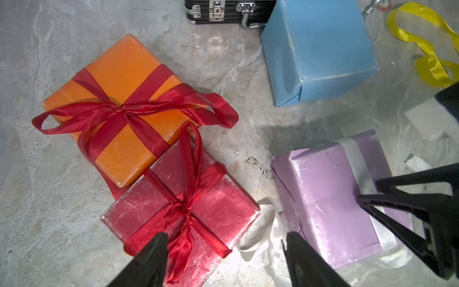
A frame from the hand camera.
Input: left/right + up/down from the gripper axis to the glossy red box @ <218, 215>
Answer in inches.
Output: You'd move 0.4 inches left and 2.5 inches down.
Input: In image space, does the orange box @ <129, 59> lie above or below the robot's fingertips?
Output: The orange box @ <129, 59> appears above the robot's fingertips in the shot.
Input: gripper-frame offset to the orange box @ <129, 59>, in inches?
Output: Go 4.8 inches left, 3.5 inches up and 6.6 inches forward.
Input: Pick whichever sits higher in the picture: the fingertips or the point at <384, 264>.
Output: The fingertips are higher in the picture.
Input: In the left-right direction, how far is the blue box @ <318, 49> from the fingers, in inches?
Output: About 5.2 inches right, I think.
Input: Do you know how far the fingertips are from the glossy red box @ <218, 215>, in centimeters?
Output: 9.7 centimeters from the fingertips.
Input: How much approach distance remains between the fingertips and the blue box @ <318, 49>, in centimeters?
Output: Something like 20.2 centimeters.
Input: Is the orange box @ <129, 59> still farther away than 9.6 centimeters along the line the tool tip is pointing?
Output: Yes.
